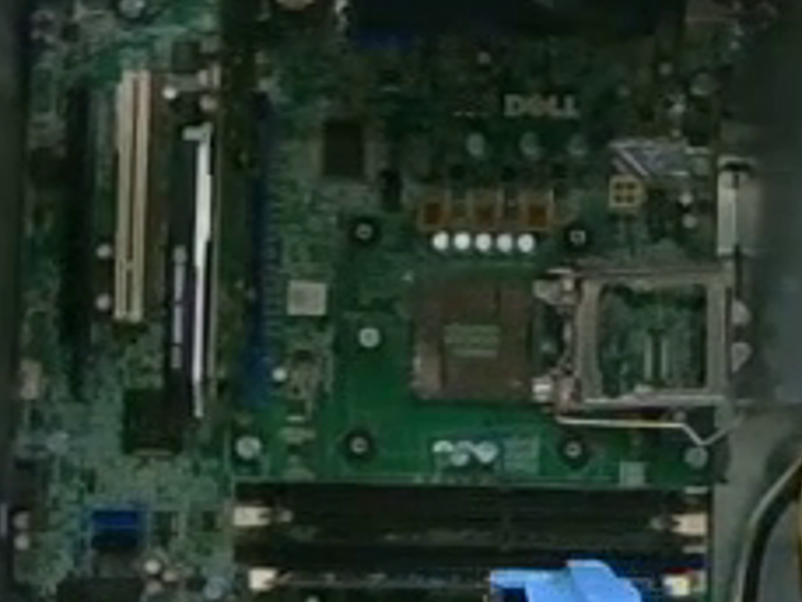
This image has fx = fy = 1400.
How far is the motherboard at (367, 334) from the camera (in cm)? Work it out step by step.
True size ≈ 24.9 cm
Edge pixels: (21, 317), (742, 353)
Size in the image = sqrt((742 - 21)^2 + (353 - 317)^2) = 722 px
Depth = focal length * true size / size in the image = 1400 * 24.9 / 722 = 48.3 cm
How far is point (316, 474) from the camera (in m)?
0.48
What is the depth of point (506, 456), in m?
0.49
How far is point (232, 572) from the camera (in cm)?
48.2
